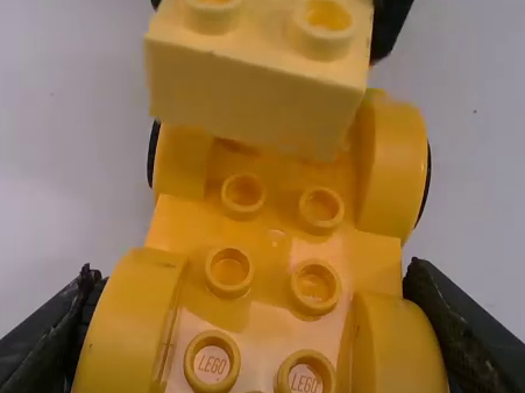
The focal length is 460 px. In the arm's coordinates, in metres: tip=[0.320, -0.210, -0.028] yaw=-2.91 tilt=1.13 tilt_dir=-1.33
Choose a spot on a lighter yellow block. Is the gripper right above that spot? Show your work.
Lighter yellow block: at (259, 38)
Where the gripper would land: (235, 294)
Error right in the image ≈ 0.005 m
Error up in the image ≈ 0.020 m
Image right, in the arm's axes = (cos(yaw), sin(yaw)) = (cos(-2.91), sin(-2.91)) = (-0.973, -0.230)
Image up, in the arm's axes = (-sin(yaw), cos(yaw)) = (0.230, -0.973)
Move = error right × image right + error up × image up = 0.005 × (-0.973, -0.230) + 0.020 × (0.230, -0.973) = (0.000, -0.021) m
New position = tip + move = (0.320, -0.210) + (0.000, -0.021) = (0.320, -0.231) m
Length of the move = √(0.000² + (-0.021)²) = 0.021 m
Lined up (within 0.02 m)? 0.021 ≥ 0.02, so no
